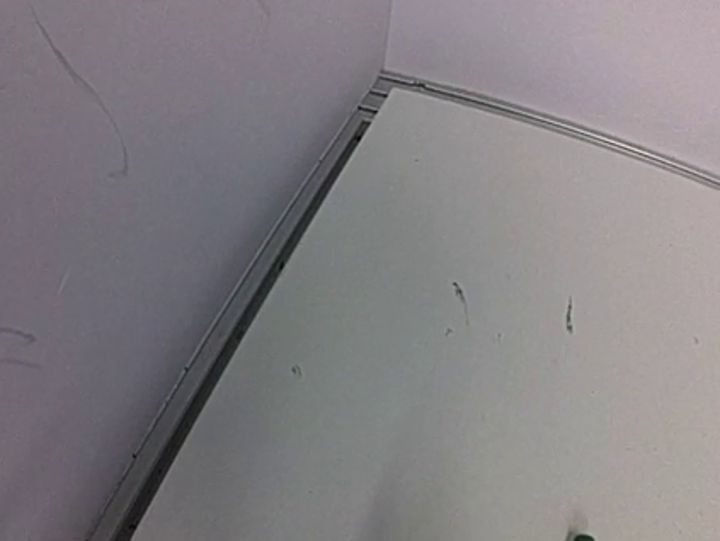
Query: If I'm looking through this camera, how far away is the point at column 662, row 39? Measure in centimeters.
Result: 39.9 cm
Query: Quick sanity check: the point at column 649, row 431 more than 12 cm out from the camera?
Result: yes
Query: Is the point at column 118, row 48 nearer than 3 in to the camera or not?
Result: no
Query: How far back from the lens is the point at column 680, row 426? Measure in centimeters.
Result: 25.8 cm
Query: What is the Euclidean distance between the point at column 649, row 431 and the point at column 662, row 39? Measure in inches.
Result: 12.5 in
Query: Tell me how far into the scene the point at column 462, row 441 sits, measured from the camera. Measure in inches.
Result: 9.7 in
